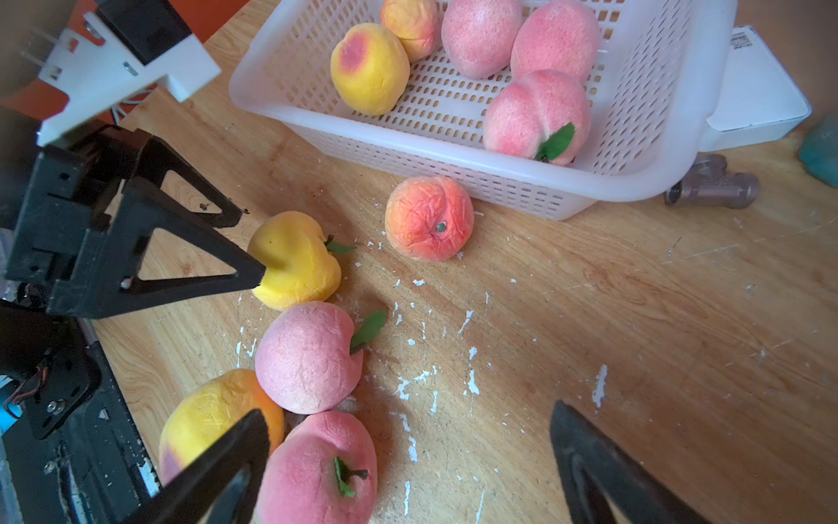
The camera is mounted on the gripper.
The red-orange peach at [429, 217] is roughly seventy millimetres across.
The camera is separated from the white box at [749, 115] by two hundred thirty-four millimetres.
